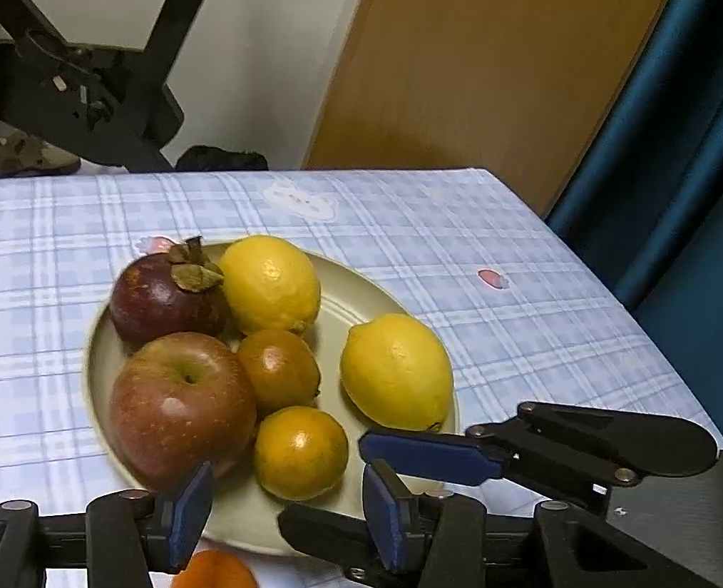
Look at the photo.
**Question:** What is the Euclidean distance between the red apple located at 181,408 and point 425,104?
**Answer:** 47.4 cm.

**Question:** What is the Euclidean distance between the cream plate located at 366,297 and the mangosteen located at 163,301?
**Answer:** 13.4 cm.

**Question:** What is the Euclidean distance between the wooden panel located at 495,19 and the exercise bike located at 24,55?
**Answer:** 61.4 cm.

